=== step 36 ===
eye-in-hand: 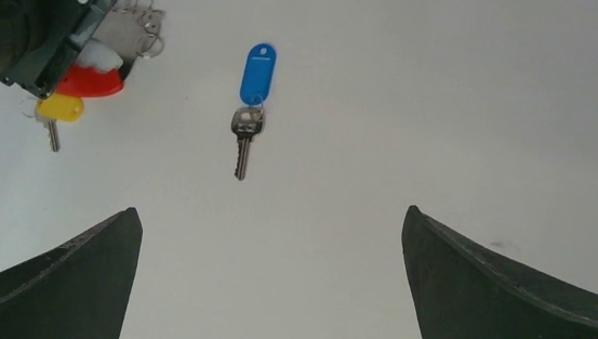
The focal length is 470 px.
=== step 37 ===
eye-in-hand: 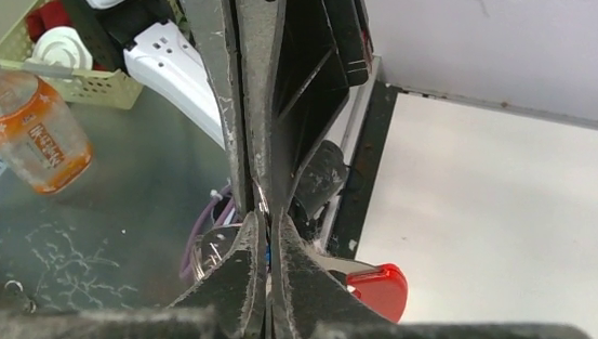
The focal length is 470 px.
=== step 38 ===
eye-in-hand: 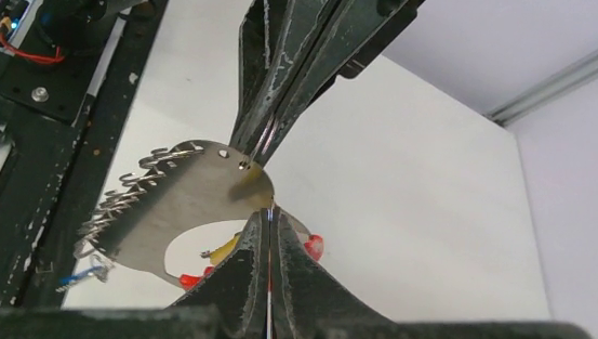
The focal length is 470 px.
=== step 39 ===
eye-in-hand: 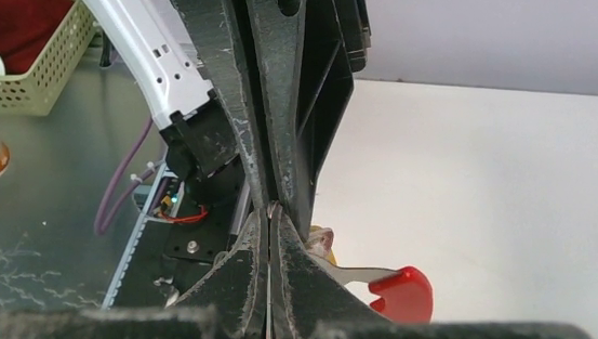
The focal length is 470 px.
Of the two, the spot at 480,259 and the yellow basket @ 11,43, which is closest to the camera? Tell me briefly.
Looks like the spot at 480,259.
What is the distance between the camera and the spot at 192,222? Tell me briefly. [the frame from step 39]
554 mm.
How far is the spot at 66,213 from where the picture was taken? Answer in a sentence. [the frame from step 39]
The camera is 573 mm from the spot at 66,213.
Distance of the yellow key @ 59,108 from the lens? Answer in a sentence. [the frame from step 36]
The yellow key @ 59,108 sits about 391 mm away.
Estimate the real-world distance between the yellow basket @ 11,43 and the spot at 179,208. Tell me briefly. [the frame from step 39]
Best guess: 445 mm.
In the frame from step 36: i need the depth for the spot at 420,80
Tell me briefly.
311 mm.
